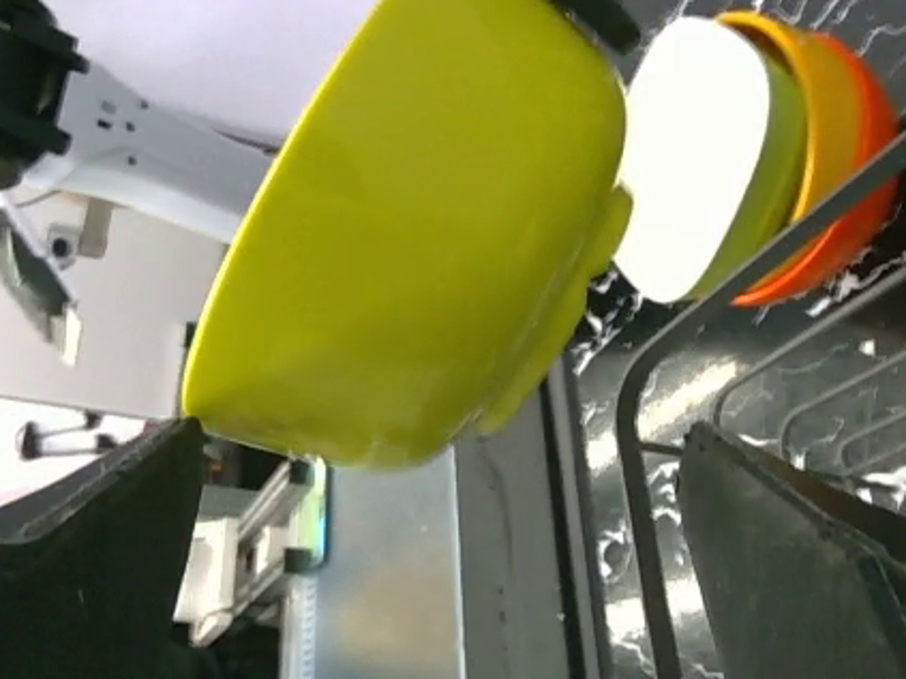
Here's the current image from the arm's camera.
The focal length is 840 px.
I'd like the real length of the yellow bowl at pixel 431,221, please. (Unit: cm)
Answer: 8.5 centimetres
